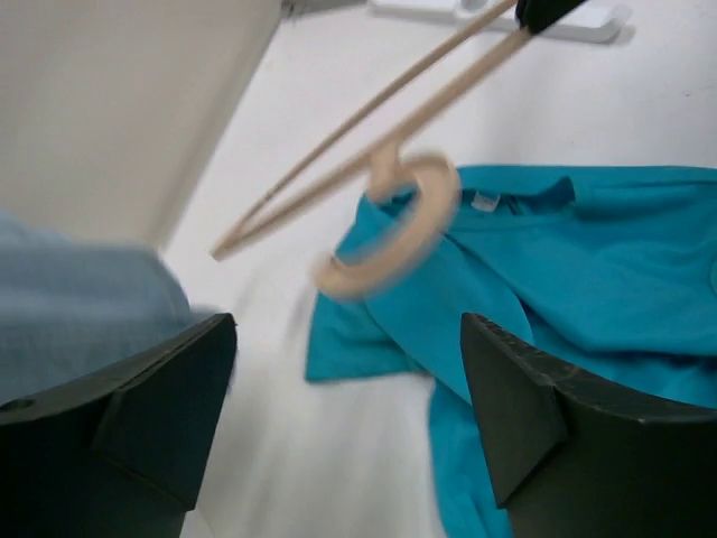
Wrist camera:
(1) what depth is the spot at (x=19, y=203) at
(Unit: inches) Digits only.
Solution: 19.9
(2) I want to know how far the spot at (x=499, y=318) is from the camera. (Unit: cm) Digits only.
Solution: 37.1
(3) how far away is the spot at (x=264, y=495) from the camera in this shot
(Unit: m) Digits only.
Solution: 0.420
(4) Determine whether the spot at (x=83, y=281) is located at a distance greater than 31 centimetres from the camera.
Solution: No
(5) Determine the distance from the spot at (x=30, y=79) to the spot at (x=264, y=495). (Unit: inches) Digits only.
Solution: 20.7
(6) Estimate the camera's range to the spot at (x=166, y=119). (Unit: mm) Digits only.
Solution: 651
